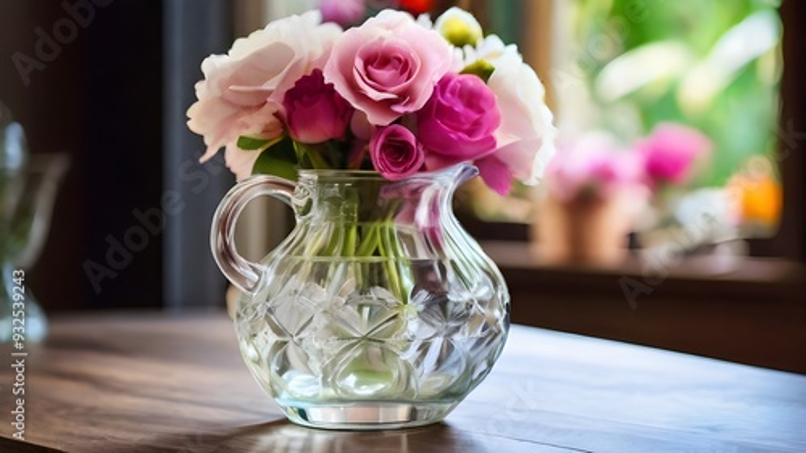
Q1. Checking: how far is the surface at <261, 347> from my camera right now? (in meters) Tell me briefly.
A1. Roughly 1.27 meters from the viewpoint.

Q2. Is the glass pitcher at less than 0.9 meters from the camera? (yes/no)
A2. no

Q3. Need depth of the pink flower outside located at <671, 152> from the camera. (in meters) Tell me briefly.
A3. 2.64 meters.

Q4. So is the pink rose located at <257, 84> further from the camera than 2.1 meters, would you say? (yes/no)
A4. no

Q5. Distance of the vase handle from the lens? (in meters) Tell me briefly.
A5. 1.31 meters or so.

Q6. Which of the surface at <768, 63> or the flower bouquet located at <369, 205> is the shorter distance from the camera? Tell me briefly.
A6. The flower bouquet located at <369, 205> is closer.

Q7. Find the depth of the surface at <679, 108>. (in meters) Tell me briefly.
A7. It's 2.70 meters away.

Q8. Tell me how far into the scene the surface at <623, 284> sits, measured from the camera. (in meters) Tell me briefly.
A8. It's about 2.57 meters away.

